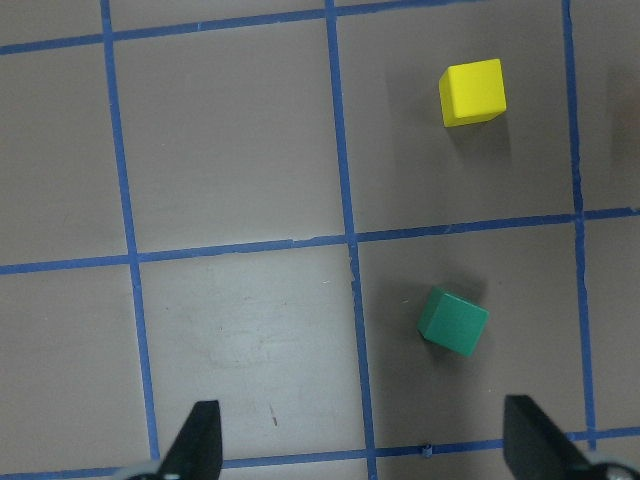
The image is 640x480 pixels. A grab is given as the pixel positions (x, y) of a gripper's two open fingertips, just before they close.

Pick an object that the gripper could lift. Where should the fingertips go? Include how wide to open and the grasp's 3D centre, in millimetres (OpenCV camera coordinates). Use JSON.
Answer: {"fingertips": [[427, 79], [509, 111]], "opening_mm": 88, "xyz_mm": [146, -147, 466]}

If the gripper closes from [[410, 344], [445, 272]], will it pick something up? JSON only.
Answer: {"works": true}

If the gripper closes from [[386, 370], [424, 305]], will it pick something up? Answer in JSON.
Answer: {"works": false, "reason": "finger_hits_object"}

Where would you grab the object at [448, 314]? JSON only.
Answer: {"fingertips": [[435, 348], [462, 286]]}

